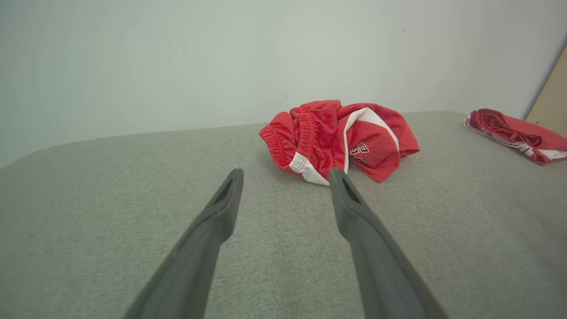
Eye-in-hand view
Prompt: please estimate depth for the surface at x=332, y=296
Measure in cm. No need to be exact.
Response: Around 16 centimeters

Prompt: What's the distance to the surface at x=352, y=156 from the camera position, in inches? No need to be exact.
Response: Around 11 inches

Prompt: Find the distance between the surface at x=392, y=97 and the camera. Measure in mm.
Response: Around 749 millimeters

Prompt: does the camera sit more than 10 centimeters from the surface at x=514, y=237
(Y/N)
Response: Y

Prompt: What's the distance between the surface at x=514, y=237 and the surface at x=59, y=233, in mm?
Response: Around 455 millimeters

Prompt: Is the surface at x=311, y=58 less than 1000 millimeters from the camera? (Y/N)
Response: Y

